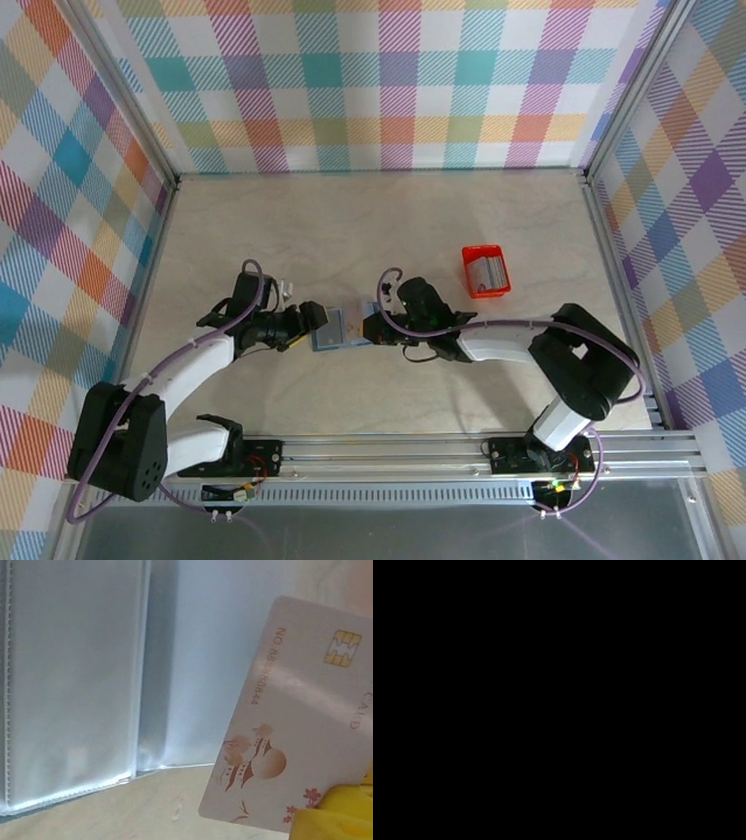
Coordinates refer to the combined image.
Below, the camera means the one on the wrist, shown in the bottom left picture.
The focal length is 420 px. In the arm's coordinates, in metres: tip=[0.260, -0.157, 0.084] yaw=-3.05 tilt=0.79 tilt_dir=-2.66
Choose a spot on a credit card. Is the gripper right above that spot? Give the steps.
Credit card: pixel (317, 716)
Going straight down, the gripper lands at: (12, 761)
Offset right in the image ≈ 0.081 m
Offset up in the image ≈ 0.011 m
Image right, in the arm's axes = (cos(yaw), sin(yaw)) = (cos(-3.05), sin(-3.05)) = (-0.996, -0.091)
Image up, in the arm's axes = (-sin(yaw), cos(yaw)) = (0.091, -0.996)
Move = offset right × image right + offset up × image up = 0.081 × (-0.996, -0.091) + 0.011 × (0.091, -0.996) = (-0.080, -0.018) m
New position = tip + move = (0.260, -0.157) + (-0.080, -0.018) = (0.180, -0.175) m
Distance to move = √((-0.080)² + (-0.018)²) = 0.082 m
Lined up (within 0.02 m)? 0.082 ≥ 0.02, so no
